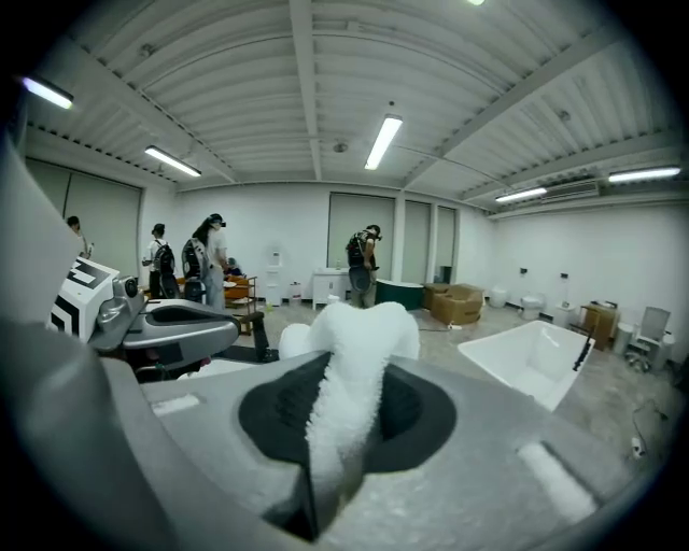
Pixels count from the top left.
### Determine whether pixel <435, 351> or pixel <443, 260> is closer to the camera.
pixel <435, 351>

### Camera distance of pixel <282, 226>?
approx. 3.41 metres

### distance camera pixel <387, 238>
approx. 3.87 metres

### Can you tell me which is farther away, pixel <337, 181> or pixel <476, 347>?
pixel <337, 181>

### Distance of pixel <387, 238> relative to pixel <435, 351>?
approx. 2.73 metres

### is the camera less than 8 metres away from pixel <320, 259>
yes

